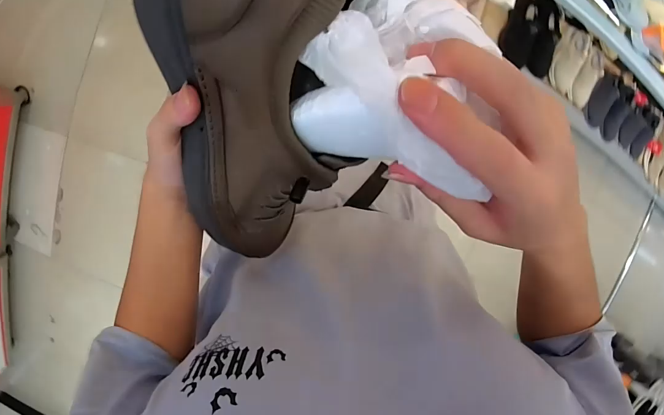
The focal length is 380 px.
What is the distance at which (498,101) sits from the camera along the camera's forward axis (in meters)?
0.14

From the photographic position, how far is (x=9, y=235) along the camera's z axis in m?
1.29

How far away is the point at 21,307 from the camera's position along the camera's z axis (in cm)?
143.7

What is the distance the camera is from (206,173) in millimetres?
247

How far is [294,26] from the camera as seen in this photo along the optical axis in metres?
0.14

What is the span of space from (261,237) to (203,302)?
0.525ft

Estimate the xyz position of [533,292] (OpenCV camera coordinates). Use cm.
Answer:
(17.0, 6.7, 27.7)

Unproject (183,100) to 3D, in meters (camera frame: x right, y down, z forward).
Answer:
(-0.081, -0.061, 0.192)

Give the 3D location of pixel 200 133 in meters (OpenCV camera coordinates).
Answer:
(-0.083, -0.048, 0.228)

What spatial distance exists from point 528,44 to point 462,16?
1114mm

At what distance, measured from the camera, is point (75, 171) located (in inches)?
53.46

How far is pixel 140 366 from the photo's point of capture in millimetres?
279

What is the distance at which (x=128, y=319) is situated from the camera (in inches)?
12.02

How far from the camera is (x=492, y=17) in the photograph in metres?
1.01
